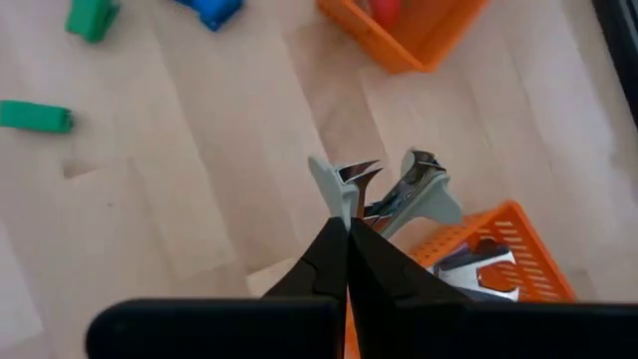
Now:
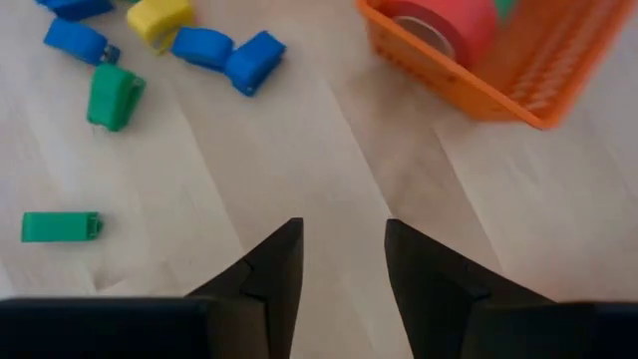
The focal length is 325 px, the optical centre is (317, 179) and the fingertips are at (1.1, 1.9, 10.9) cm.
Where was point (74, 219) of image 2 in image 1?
[49, 112]
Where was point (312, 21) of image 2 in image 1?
out of view
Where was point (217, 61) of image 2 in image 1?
out of view
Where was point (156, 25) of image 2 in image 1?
out of view
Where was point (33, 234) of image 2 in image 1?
[8, 120]
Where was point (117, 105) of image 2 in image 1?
[96, 19]
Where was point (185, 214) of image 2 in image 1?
[150, 122]
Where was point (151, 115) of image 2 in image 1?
[125, 34]
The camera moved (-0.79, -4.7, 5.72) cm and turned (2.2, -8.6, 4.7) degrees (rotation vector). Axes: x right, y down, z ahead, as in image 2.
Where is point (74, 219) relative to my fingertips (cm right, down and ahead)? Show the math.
Same point in image 1: (49, 112)
Lens distortion: small
With the camera's turn undone = (49, 112) rotated by (-2.2, 8.6, -4.7) degrees = (120, 149)
Disparity in y = 149 − 219 = -70 px
Pixels from centre = 149 − 179 = -30 px
Depth = (focal length × move down − pixels from centre × move ahead) / disparity = (325 × (-4.7) − (-30) × 5.72) / (-70) = (-1527.5 − (-171.6)) / (-70) = -1355.9 / (-70) = 19.4 cm
Right of the camera ≈ -14.7 cm
Down from the camera ≈ 2.5 cm
Offset = (right, down, depth) − fingertips = (-14.7, 2.5, 19.4) − (1.1, 1.9, 10.9) = (-15.8, 0.6, 8.5) cm
Is that point where the fingertips would close? no
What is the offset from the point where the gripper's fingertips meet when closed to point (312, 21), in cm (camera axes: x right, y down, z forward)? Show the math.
Same point in image 1: out of view, so can't triangulate
Depth by eye ≈ 21.1 cm
Right of the camera = (x − centre x) × depth / focal length = (312 − 317) × 21.1 / 325 = -0.3 cm
Down from the camera = (y − centre y) × depth / focal length = (21 − 179) × 21.1 / 325 = -10.3 cm
Offset = (right, down, depth) − fingertips = (-0.3, -10.3, 21.1) − (1.1, 1.9, 10.9) = (-1.4, -12.2, 10.2) cm
Is that point where the fingertips would close? no
